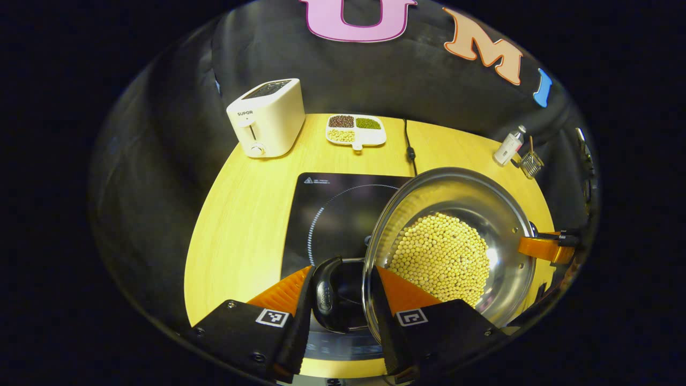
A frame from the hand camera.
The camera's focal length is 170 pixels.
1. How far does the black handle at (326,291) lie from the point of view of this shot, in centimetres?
10.9 cm.
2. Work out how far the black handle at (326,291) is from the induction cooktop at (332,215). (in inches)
approx 5.5 in
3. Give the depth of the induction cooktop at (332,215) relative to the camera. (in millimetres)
About 240 mm from the camera.
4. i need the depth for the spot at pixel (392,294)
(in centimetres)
Roughly 9.0 cm from the viewpoint.
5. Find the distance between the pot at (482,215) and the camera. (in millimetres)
Somewhere near 194 mm.
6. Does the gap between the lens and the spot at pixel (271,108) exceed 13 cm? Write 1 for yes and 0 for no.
1
